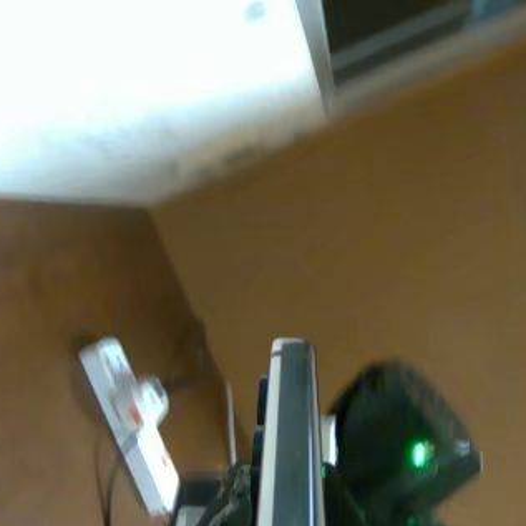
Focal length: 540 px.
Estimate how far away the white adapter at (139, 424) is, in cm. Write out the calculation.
Physical span ≈ 6.5 cm
Edge pixels: (114, 436), (164, 414)
Span in the image = √((164 − 114)² + (436 − 414)²) = 55 px
Depth = focal length × physical span / span in the image = 540 × 6.5 / 55 = 63.8 cm
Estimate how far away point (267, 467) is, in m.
0.076
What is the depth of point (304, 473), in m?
0.076
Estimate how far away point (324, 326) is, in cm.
97.3
